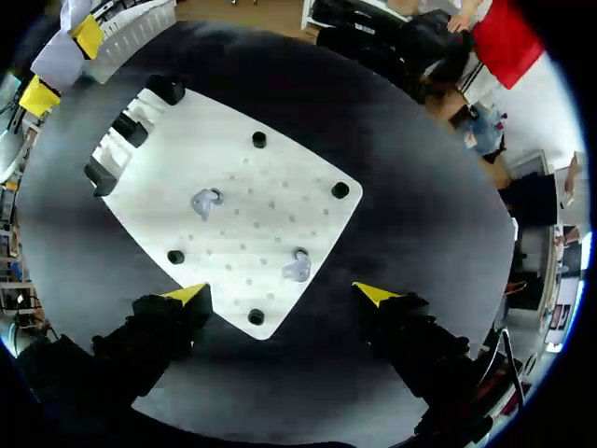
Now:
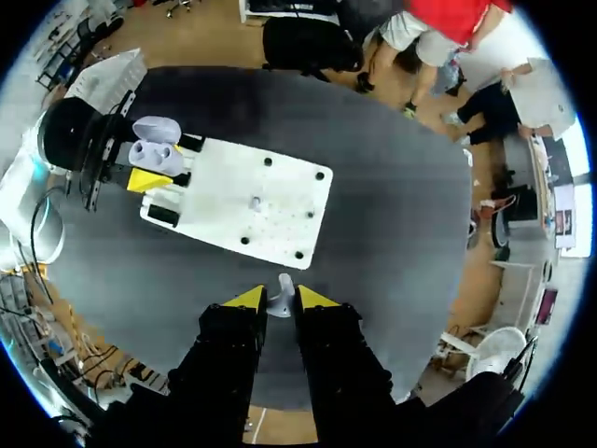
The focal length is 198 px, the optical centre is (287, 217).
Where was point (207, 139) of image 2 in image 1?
[190, 91]
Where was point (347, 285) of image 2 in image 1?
[325, 375]
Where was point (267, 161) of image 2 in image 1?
[257, 136]
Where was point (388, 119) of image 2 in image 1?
[448, 146]
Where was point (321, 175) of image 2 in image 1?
[343, 189]
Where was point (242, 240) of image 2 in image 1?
[170, 254]
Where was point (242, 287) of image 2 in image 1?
hidden
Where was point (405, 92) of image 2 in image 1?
hidden
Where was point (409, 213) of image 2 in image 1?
[448, 285]
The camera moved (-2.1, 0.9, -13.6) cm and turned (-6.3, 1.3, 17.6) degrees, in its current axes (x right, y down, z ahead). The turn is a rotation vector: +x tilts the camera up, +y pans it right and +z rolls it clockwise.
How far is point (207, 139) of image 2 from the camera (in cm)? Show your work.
Match in image 1: (190, 91)
Lens distortion: too large to triangulate
Depth by eye ≈ 29.0 cm
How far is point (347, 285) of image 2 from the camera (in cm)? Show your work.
Match in image 1: (325, 375)
Lens distortion: too large to triangulate
Depth by eye ≈ 29.4 cm
